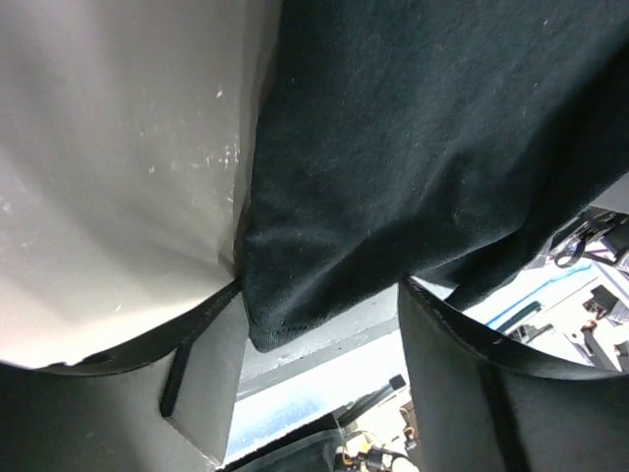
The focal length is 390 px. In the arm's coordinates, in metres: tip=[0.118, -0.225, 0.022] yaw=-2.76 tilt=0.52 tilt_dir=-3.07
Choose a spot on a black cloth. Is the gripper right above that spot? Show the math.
Black cloth: at (435, 133)
Going straight down, the gripper lands at: (321, 286)
Gap right in the image ≈ 0.040 m
Gap up in the image ≈ 0.058 m
Image right, in the arm's axes = (cos(yaw), sin(yaw)) = (cos(-2.76), sin(-2.76)) = (-0.928, -0.372)
Image up, in the arm's axes = (-sin(yaw), cos(yaw)) = (0.372, -0.928)
Move = gap right * image right + gap up * image up = 0.040 * (-0.928, -0.372) + 0.058 * (0.372, -0.928) = (-0.016, -0.069) m
New position = tip + move = (0.118, -0.225) + (-0.016, -0.069) = (0.102, -0.294) m
Distance to move = sqrt((-0.016)^2 + (-0.069)^2) = 0.071 m
Lined up (within 0.02 m)? 0.071 >= 0.02, so no
